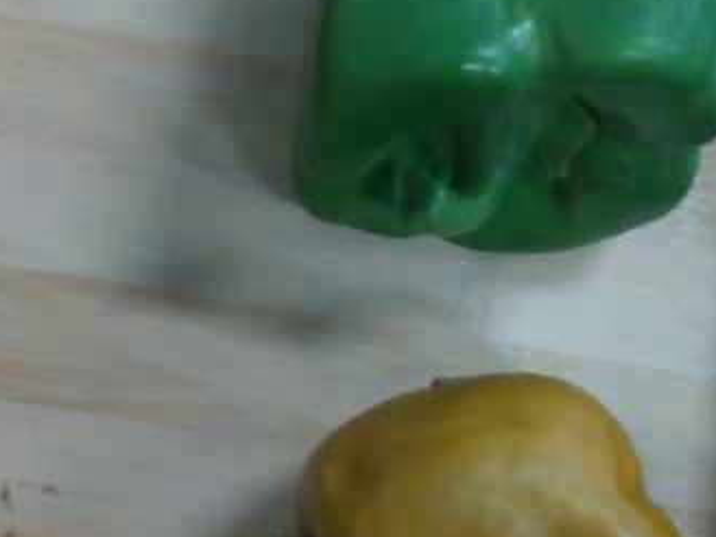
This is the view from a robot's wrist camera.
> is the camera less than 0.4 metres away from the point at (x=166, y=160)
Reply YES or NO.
YES
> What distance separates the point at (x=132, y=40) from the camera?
0.241 metres.
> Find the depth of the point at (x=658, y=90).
Estimated at 0.181 metres.
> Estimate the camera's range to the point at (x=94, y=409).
Close to 0.220 metres.
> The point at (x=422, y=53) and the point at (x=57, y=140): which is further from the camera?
Probably the point at (x=57, y=140).
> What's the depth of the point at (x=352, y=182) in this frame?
0.195 metres.
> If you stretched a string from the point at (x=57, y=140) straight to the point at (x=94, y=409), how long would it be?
They're about 0.049 metres apart.
